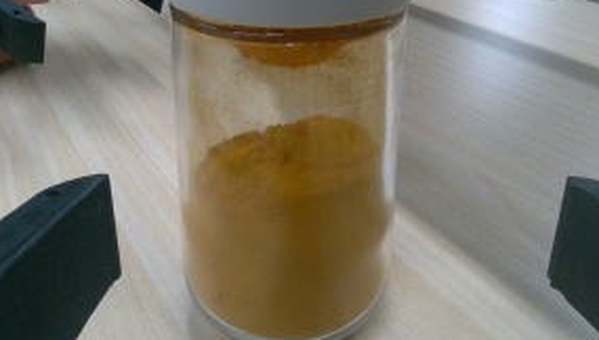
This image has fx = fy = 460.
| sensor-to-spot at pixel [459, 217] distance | 216 mm |
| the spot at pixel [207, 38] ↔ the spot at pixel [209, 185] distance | 42 mm |
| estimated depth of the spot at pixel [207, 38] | 107 mm |
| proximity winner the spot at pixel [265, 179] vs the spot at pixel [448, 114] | the spot at pixel [265, 179] |
